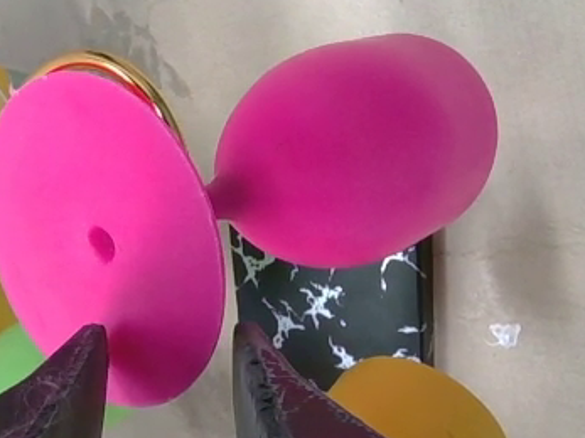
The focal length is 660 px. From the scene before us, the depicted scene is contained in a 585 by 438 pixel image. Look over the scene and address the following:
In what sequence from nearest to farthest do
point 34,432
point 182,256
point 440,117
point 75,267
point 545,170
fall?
point 34,432 → point 182,256 → point 75,267 → point 440,117 → point 545,170

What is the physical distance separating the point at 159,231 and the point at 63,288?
0.04 metres

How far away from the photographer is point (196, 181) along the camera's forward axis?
0.12m

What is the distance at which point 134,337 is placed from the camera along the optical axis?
0.14m

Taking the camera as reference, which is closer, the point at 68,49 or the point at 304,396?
the point at 304,396

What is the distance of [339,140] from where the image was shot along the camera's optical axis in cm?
18.8

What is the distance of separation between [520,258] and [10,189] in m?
0.31

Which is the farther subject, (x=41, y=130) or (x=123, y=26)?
(x=123, y=26)

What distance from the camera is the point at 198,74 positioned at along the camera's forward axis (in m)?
0.47

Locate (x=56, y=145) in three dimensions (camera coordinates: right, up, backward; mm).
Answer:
(-51, 16, -136)

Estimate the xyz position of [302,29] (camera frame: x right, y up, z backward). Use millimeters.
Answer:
(5, 119, -417)

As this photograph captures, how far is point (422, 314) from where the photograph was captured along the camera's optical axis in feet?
1.34

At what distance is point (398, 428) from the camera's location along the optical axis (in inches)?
10.27

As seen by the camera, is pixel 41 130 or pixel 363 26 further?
pixel 363 26

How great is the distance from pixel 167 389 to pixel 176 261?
0.03 meters

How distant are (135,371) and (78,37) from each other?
1.473ft

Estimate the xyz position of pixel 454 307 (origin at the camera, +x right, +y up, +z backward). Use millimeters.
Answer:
(97, -54, -413)

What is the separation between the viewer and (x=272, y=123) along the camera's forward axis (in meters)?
0.19

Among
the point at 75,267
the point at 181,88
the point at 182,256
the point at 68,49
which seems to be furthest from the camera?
the point at 68,49

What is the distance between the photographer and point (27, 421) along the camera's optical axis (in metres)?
0.09

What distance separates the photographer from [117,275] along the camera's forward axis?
140mm

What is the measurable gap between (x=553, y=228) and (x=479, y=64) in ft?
0.32

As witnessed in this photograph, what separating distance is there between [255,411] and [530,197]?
30.6 centimetres
